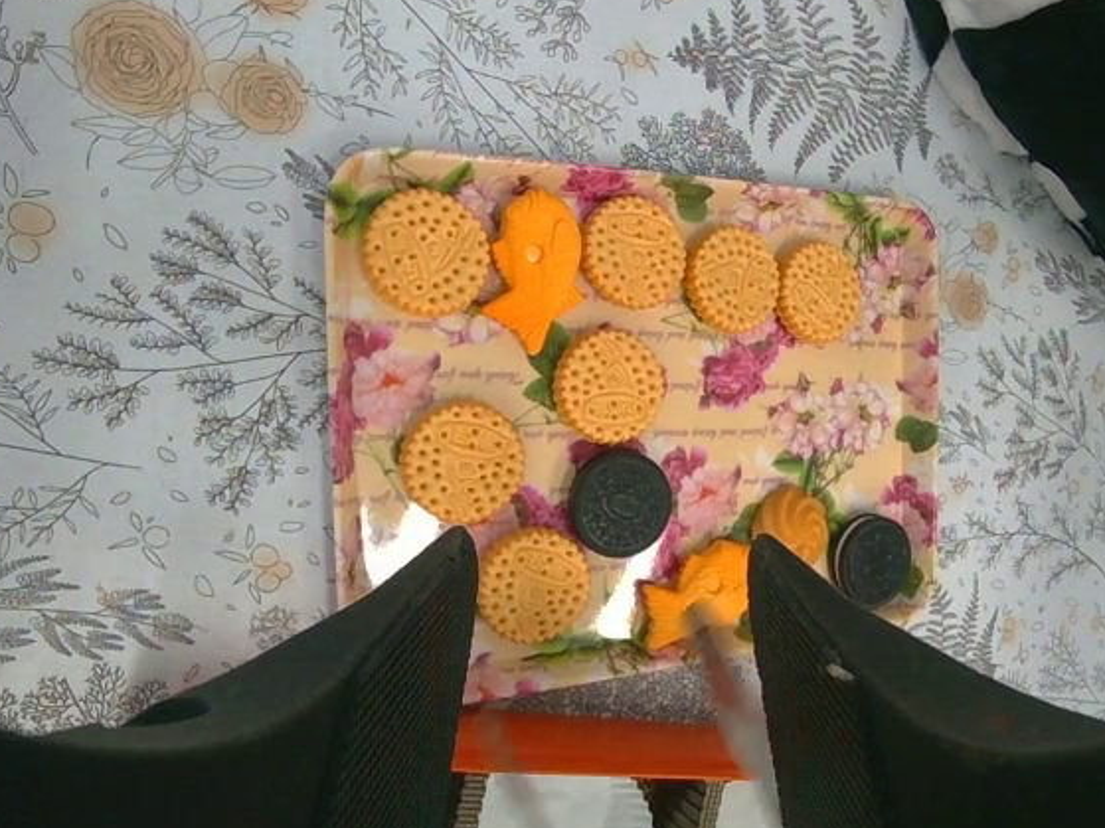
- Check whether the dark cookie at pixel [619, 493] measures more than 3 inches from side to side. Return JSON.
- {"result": false}
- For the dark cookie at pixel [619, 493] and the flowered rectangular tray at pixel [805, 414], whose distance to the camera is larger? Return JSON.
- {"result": "flowered rectangular tray"}
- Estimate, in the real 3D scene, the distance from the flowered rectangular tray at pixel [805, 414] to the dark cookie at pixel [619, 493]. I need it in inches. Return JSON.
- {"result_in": 4.4}
